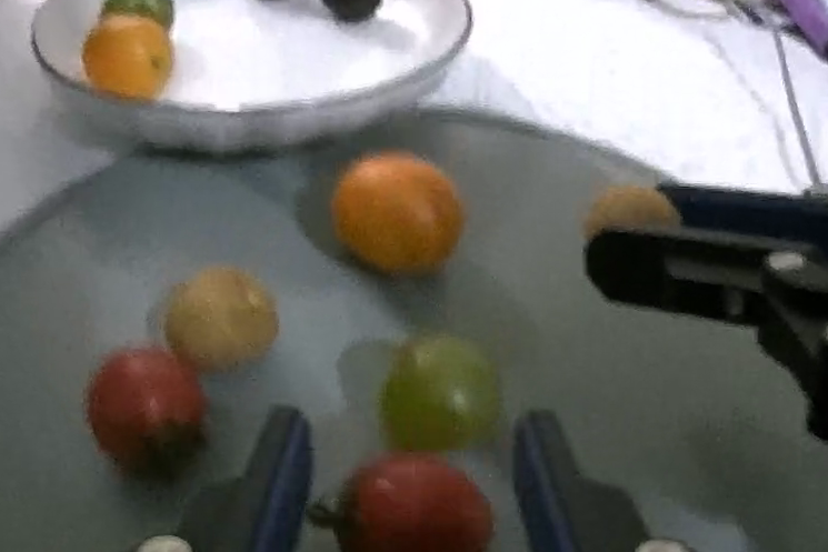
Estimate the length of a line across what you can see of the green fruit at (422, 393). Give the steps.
Actual size ≈ 2.7 cm
Edge pixels: (381, 393), (499, 393)
Size in the image = 499 - 381 = 118 px
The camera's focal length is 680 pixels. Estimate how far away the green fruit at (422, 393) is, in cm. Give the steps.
Depth = focal length · actual size / size in the image = 680 · 2.7 / 118 = 15.6 cm
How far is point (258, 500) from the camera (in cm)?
9.1
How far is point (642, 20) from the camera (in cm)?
35.7
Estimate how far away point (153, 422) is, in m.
0.135
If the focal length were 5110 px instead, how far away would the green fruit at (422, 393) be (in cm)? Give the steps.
Depth = focal length · actual size / size in the image = 5110 · 2.7 / 118 = 116.9 cm
